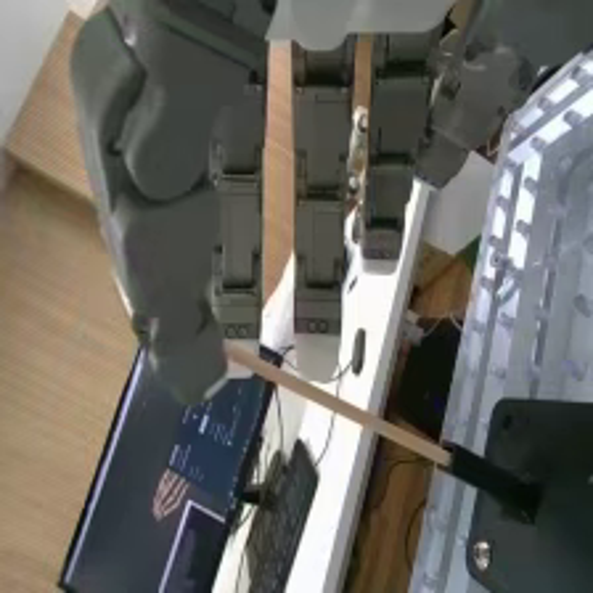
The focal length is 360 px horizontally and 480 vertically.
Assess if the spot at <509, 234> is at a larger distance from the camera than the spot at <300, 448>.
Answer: No.
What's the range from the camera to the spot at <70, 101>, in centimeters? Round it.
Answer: 229 centimetres.
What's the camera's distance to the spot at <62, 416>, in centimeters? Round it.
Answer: 226 centimetres.
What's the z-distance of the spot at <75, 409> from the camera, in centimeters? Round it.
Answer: 228 centimetres.
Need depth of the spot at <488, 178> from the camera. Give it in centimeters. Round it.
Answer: 67 centimetres.
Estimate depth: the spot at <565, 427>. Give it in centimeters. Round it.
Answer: 15 centimetres.
